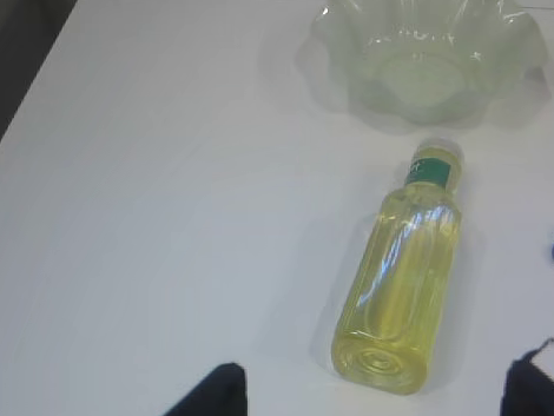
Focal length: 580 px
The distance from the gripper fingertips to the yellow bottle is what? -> 9.9in
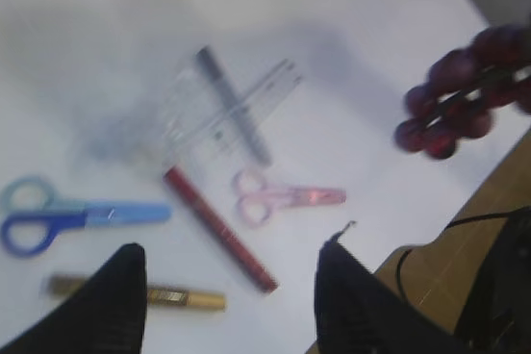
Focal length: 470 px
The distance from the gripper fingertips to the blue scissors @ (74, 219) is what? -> 9.8in
